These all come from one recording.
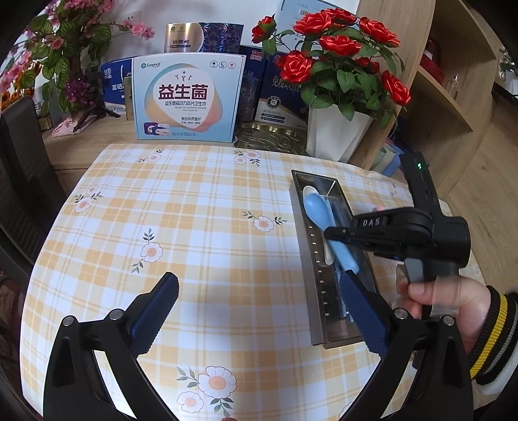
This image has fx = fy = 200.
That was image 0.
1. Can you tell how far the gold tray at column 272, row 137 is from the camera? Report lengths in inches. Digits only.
22.7
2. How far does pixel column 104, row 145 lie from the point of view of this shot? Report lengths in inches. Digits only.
16.7
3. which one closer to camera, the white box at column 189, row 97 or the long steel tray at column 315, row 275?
long steel tray
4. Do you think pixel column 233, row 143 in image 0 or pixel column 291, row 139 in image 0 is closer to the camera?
pixel column 233, row 143 in image 0
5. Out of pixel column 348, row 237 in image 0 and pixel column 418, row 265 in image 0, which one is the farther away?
pixel column 348, row 237 in image 0
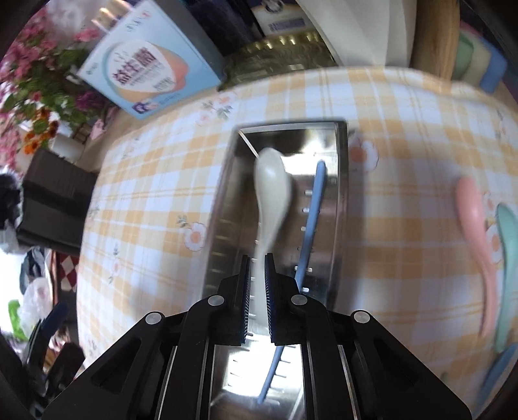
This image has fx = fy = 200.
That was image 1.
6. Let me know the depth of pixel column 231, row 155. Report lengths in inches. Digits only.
6.4
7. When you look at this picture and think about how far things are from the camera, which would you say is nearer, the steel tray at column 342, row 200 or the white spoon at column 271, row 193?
steel tray
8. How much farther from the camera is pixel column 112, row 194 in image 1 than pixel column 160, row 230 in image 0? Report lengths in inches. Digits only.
2.1
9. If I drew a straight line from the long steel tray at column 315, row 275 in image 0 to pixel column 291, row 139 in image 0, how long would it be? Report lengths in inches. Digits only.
19.1
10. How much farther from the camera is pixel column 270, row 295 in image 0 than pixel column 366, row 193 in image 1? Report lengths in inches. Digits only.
3.2
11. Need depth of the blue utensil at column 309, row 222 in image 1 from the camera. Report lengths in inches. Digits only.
6.2
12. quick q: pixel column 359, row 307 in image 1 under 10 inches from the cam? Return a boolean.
true
